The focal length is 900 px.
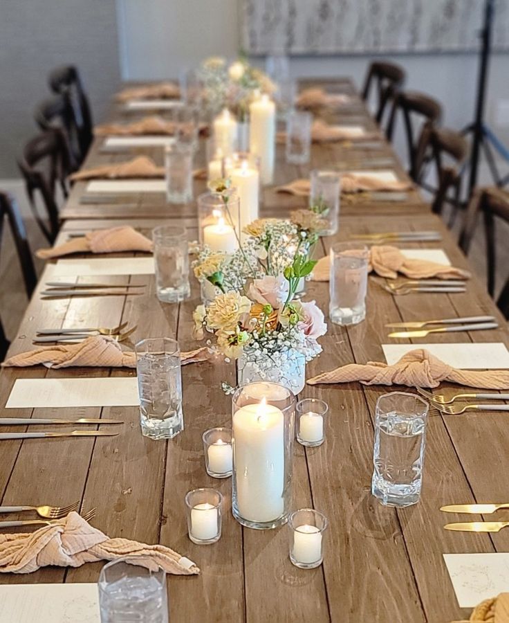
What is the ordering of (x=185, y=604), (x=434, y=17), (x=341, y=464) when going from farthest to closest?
1. (x=434, y=17)
2. (x=341, y=464)
3. (x=185, y=604)

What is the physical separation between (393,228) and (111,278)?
2.67 ft

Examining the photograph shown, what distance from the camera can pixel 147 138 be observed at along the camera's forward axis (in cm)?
342

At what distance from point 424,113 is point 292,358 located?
2.46 meters

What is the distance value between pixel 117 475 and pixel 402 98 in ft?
9.40

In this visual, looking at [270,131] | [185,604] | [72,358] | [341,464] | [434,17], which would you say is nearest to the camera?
[185,604]

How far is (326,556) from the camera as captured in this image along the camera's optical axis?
1.22 m

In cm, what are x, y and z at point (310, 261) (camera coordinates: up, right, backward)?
(8, 9, -145)

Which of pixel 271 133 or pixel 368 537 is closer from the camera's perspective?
pixel 368 537

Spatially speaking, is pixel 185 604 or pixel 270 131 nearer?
pixel 185 604

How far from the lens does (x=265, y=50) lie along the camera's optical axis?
5016mm

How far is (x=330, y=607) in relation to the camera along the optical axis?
3.73 feet

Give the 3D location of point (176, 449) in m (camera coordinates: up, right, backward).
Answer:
(-0.23, -0.13, -1.46)

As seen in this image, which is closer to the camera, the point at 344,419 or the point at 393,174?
the point at 344,419

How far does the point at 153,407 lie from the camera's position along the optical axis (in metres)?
1.50

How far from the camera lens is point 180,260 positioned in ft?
6.57

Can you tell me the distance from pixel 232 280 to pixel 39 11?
3814 mm

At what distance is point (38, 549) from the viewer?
121cm

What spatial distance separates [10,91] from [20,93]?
54 mm

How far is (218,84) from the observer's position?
10.8 ft

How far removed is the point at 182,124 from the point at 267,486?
2.26m

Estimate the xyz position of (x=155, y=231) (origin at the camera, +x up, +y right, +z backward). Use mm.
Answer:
(180, -224, -2023)

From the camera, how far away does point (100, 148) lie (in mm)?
3301
